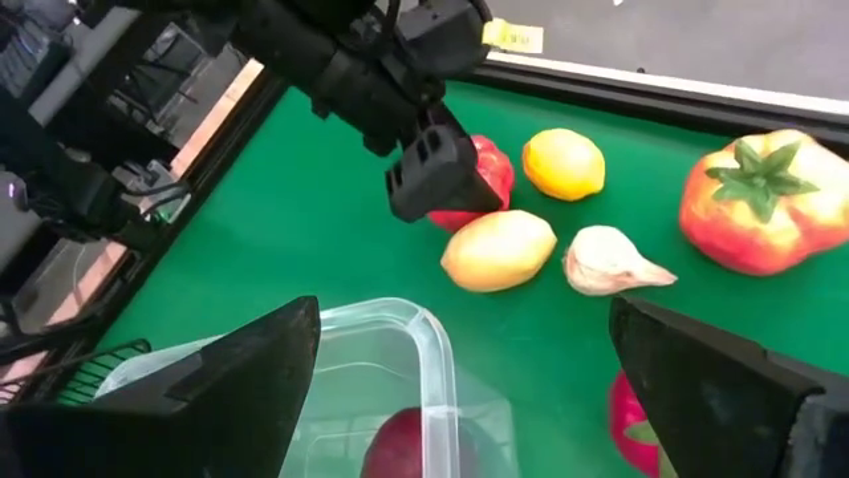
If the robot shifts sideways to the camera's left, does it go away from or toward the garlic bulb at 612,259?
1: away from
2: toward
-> 1
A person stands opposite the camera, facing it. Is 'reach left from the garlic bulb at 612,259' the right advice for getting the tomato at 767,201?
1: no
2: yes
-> 2
